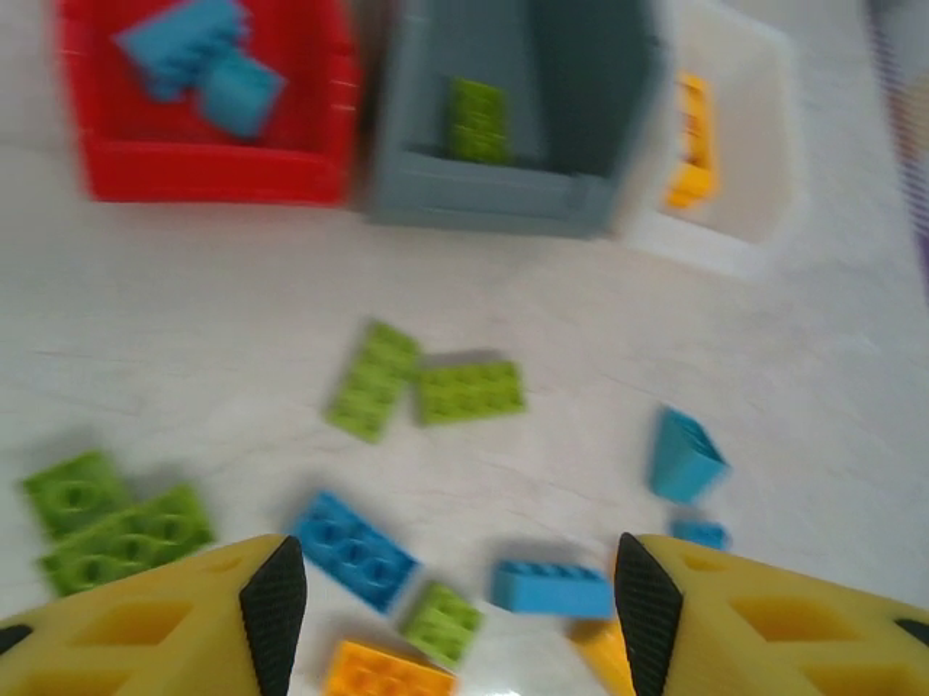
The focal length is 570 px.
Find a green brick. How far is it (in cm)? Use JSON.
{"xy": [385, 363], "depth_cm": 31.9}
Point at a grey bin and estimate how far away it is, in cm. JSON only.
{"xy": [578, 65], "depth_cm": 36.4}
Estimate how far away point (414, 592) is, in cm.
30.7
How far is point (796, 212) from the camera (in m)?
0.39
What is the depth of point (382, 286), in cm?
33.9
